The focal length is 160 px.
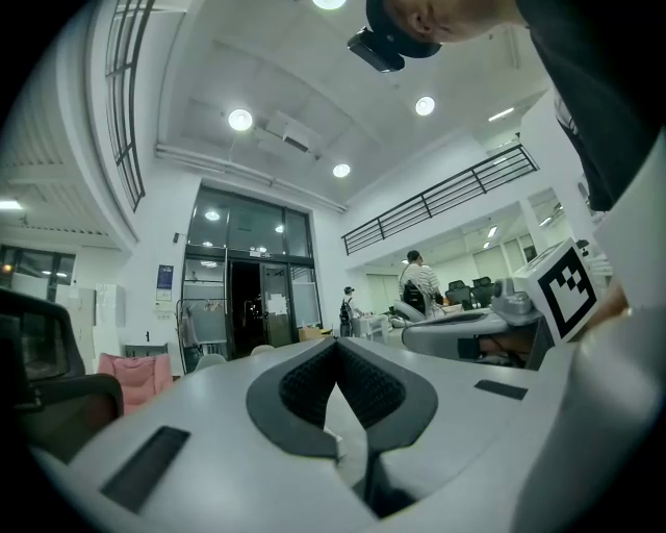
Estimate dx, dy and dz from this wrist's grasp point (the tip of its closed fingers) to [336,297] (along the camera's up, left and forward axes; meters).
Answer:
(-1.160, -0.027, 5.248)

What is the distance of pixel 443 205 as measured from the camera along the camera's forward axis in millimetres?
3858

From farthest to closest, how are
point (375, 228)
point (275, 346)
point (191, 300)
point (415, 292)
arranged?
point (375, 228) → point (275, 346) → point (191, 300) → point (415, 292)

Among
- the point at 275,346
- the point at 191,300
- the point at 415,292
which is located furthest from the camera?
the point at 275,346

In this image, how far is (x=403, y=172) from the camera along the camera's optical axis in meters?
4.95

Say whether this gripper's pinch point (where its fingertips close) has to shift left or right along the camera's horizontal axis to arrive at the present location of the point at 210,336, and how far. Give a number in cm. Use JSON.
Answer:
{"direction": "left", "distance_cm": 273.8}

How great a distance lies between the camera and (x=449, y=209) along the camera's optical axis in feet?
12.33

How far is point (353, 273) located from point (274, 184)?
435.8 cm

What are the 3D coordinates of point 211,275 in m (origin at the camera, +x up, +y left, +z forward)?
(-0.314, 2.926, 3.164)

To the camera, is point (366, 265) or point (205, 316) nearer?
point (205, 316)

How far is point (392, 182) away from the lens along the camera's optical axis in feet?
17.10

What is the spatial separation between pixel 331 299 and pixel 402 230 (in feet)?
10.53

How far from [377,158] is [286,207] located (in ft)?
12.73

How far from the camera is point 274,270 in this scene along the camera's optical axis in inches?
173.35

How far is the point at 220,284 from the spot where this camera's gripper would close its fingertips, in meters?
4.20

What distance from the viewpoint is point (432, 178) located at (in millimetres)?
4126

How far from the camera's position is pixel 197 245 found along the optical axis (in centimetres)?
305.7

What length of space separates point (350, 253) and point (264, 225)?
328.6 cm

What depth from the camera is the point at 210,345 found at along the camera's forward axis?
8.790 feet

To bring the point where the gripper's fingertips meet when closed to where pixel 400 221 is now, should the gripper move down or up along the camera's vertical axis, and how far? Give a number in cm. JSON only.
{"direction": "up", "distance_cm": 138.7}

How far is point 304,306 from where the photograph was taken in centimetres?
477.6

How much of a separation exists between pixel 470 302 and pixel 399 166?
5037 mm

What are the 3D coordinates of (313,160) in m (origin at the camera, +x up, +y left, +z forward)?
(3.691, 0.796, 5.139)

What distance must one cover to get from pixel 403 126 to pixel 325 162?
3.03 metres

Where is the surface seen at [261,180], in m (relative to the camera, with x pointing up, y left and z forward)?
(2.500, 2.261, 4.261)

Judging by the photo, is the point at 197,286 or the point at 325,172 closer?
the point at 197,286
